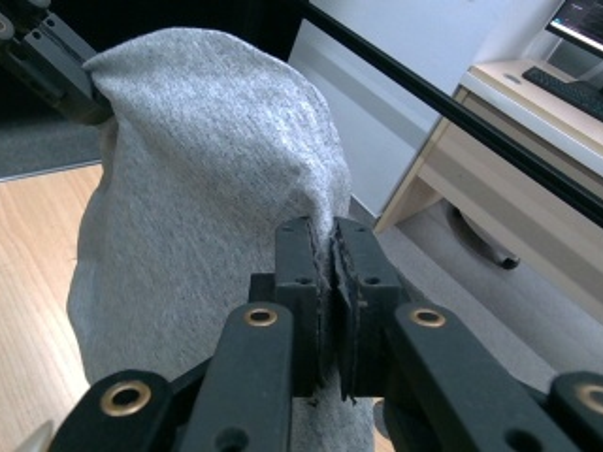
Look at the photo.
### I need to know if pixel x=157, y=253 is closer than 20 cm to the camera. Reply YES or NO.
YES

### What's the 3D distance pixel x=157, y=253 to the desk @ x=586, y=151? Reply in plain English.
The distance separating pixel x=157, y=253 and the desk @ x=586, y=151 is roughly 126.7 cm.

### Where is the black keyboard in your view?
The keyboard is on the light wood desk, in front of the monitor.

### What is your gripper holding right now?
A piece of grey fabric

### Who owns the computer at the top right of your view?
I can't tell from the photo who owns it.

